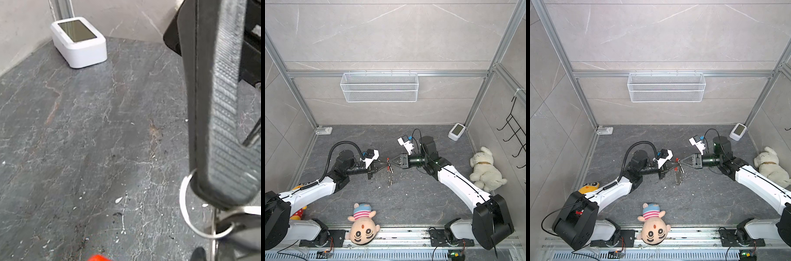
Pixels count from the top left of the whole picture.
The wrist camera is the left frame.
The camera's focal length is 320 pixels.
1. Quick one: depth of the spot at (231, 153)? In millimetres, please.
Estimated at 84 mm.
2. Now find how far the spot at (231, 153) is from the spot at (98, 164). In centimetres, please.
38.7 cm
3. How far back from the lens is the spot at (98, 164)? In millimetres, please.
Estimated at 464 mm.
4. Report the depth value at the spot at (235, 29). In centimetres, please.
Looks like 9.0 cm.
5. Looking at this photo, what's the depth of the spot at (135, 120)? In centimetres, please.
51.9 cm.
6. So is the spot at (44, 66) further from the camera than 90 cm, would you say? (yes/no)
No.
